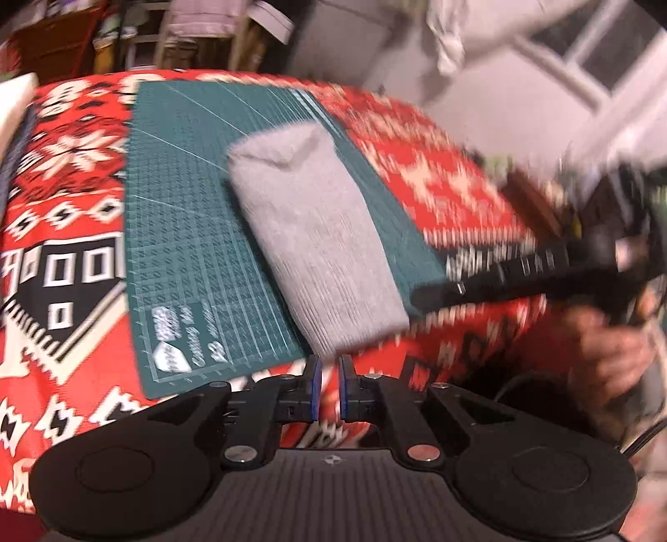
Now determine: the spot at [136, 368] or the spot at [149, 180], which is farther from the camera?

The spot at [149, 180]

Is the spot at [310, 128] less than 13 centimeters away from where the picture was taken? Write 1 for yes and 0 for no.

0

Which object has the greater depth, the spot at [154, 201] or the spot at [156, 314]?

The spot at [154, 201]

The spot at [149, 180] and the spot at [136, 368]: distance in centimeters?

About 17.5 centimeters

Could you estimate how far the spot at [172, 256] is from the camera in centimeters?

About 20.7 centimeters

